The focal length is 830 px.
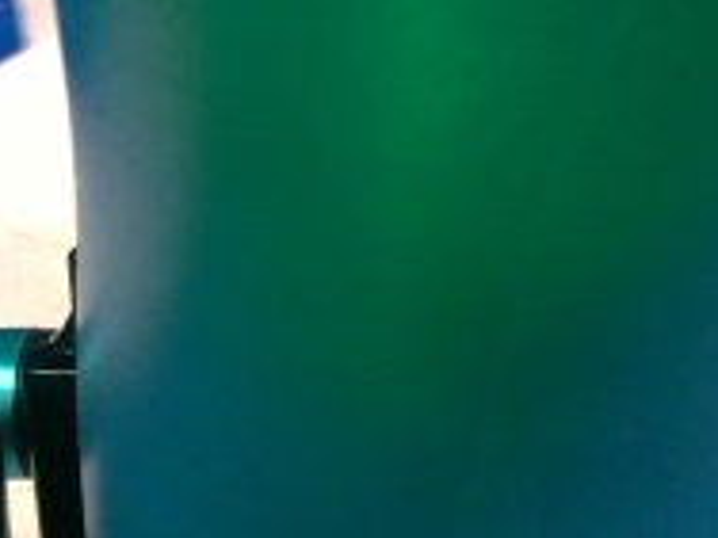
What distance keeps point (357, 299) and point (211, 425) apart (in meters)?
0.017

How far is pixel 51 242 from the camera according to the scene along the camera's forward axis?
277 millimetres

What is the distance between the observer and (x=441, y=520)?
0.204 feet

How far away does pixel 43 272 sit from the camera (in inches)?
10.35

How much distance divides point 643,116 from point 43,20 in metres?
0.452

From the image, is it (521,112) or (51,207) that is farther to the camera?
(51,207)

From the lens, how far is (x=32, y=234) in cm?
27.9

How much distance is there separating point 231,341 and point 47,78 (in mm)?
364

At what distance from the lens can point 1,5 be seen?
38.2cm

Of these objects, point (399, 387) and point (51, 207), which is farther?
point (51, 207)

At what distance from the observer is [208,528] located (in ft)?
0.219

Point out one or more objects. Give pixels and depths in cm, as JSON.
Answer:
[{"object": "bottle", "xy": [479, 234], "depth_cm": 5.0}]

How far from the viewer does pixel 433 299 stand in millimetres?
52

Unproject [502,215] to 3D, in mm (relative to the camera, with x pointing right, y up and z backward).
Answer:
(8, 3, -49)

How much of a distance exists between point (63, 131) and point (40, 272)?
0.323 feet

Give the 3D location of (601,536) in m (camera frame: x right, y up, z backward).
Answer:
(0.018, -0.020, -0.065)

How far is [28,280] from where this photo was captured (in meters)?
0.259
